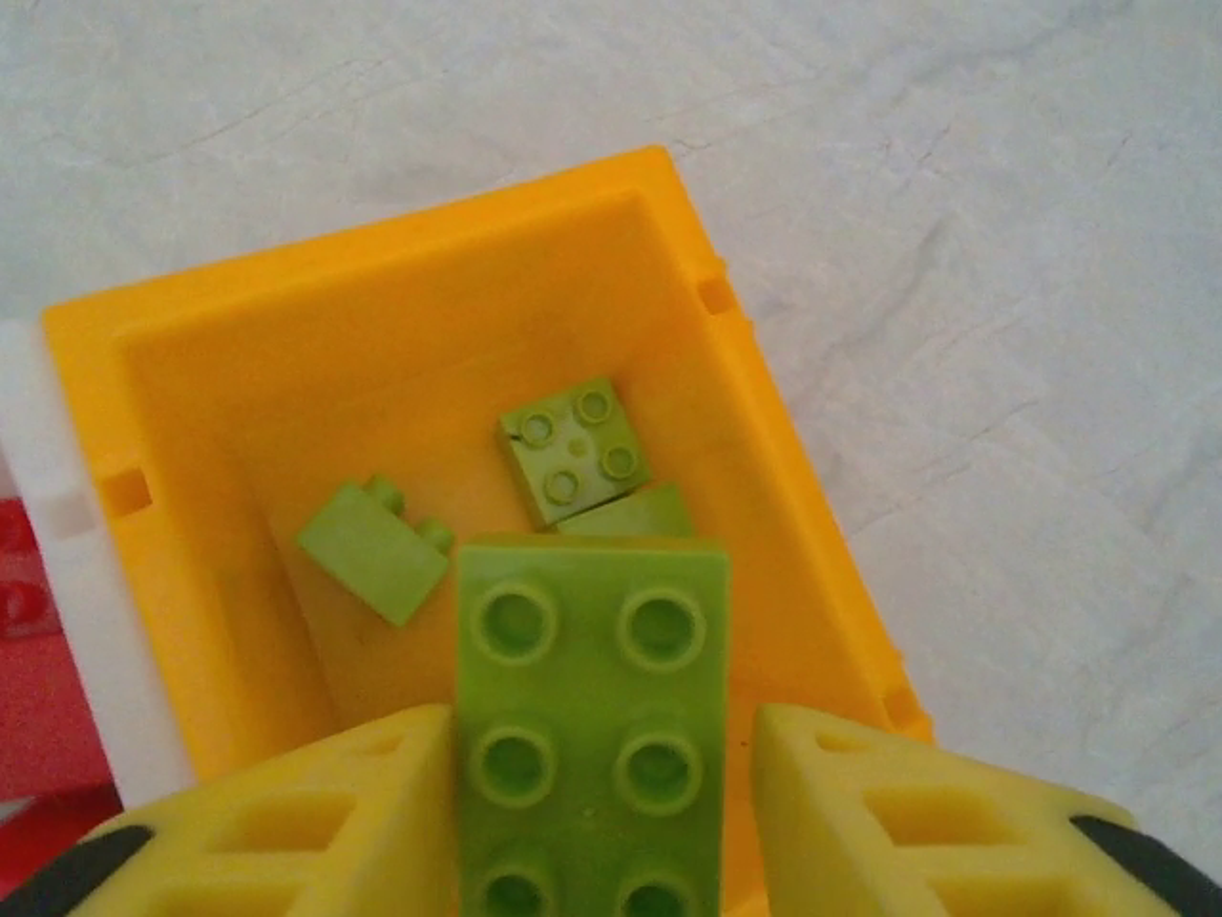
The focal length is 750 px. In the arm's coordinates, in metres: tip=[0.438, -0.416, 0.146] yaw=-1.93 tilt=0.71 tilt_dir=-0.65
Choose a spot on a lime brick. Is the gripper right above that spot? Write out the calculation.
Lime brick: pixel (594, 746)
Going straight down, the gripper lands at: (606, 744)
Offset right in the picture ≈ -0.004 m
Offset up in the picture ≈ 0.001 m
Picture right, in the arm's axes = (cos(yaw), sin(yaw)) = (cos(-1.93), sin(-1.93)) = (-0.352, -0.936)
Picture up, in the arm's axes = (-sin(yaw), cos(yaw)) = (0.936, -0.352)
Move = offset right × picture right + offset up × picture up = -0.004 × (-0.352, -0.936) + 0.001 × (0.936, -0.352) = (0.002, 0.003) m
Target = tip + move = (0.438, -0.416) + (0.002, 0.003) = (0.440, -0.413) m
Distance to move = √(0.002² + 0.003²) = 0.004 m
Lined up (within 0.02 m)? 0.004 < 0.02, so yes
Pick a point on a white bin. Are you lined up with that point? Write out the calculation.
White bin: pixel (50, 514)
Going straight down, the gripper lands at: (606, 744)
Offset right in the picture ≈ -0.082 m
Offset up in the picture ≈ 0.032 m
Picture right, in the arm's axes = (cos(yaw), sin(yaw)) = (cos(-1.93), sin(-1.93)) = (-0.352, -0.936)
Picture up, in the arm's axes = (-sin(yaw), cos(yaw)) = (0.936, -0.352)
Move = offset right × picture right + offset up × picture up = -0.082 × (-0.352, -0.936) + 0.032 × (0.936, -0.352) = (0.059, 0.065) m
Target = tip + move = (0.438, -0.416) + (0.059, 0.065) = (0.497, -0.351) m
Distance to move = √(0.059² + 0.065²) = 0.088 m
Lined up (within 0.02 m)? 0.088 ≥ 0.02, so no
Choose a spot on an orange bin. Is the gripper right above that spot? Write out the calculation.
Orange bin: pixel (380, 239)
Going straight down, the gripper lands at: (606, 744)
Offset right in the picture ≈ -0.033 m
Offset up in the picture ≈ 0.084 m
Picture right, in the arm's axes = (cos(yaw), sin(yaw)) = (cos(-1.93), sin(-1.93)) = (-0.352, -0.936)
Picture up, in the arm's axes = (-sin(yaw), cos(yaw)) = (0.936, -0.352)
Move = offset right × picture right + offset up × picture up = -0.033 × (-0.352, -0.936) + 0.084 × (0.936, -0.352) = (0.090, 0.001) m
Target = tip + move = (0.438, -0.416) + (0.090, 0.001) = (0.528, -0.415) m
Distance to move = √(0.090² + 0.001²) = 0.090 m
Lined up (within 0.02 m)? 0.090 ≥ 0.02, so no
